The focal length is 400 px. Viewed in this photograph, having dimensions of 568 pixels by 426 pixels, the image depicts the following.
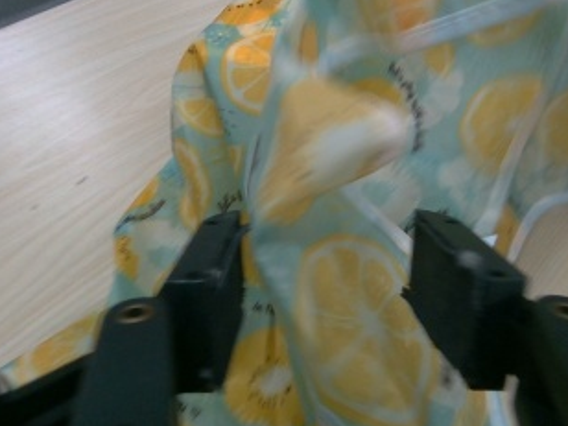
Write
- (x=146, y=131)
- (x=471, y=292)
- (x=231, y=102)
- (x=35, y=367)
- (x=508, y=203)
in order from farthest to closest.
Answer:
(x=146, y=131)
(x=508, y=203)
(x=35, y=367)
(x=231, y=102)
(x=471, y=292)

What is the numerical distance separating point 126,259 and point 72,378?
15.7cm

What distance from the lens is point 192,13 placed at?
0.39 metres

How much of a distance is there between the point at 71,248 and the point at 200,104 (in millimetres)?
134

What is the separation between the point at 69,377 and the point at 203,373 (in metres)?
0.02

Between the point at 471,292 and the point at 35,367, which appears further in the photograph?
the point at 35,367

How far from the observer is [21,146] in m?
0.30

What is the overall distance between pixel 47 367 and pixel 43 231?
9.1cm

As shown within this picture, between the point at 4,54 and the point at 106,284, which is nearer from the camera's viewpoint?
the point at 106,284

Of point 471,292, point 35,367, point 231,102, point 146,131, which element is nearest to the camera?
point 471,292

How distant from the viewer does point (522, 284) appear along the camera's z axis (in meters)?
0.07

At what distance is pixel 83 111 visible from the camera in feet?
1.04

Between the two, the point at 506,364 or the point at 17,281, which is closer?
the point at 506,364

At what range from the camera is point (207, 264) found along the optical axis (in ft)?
0.26

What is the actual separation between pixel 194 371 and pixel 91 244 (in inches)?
8.23

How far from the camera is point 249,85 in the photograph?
0.18 m

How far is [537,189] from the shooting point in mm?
264

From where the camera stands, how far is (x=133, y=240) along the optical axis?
8.56 inches

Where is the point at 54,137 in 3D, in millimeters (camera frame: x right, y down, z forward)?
(-171, -57, 304)

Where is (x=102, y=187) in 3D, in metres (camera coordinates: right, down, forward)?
(-0.125, -0.018, 0.280)

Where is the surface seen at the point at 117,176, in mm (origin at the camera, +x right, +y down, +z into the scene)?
(-117, -26, 285)

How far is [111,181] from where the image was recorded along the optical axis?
0.28 metres
